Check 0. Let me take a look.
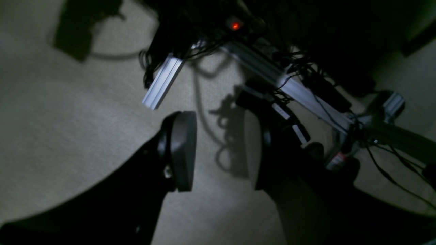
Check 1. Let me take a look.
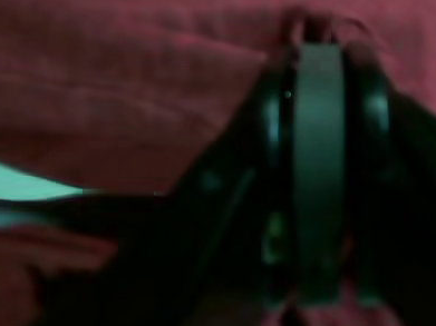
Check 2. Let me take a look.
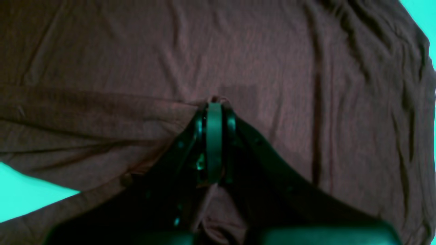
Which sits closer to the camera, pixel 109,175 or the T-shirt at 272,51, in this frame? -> pixel 109,175
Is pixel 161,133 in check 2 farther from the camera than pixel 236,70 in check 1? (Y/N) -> N
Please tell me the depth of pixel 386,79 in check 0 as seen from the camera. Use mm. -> 283
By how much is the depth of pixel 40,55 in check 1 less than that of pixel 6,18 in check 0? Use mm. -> 36
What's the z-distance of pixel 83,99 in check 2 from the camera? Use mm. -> 176
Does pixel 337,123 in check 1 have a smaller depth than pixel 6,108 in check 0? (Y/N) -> Y
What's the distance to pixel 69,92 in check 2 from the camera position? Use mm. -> 176
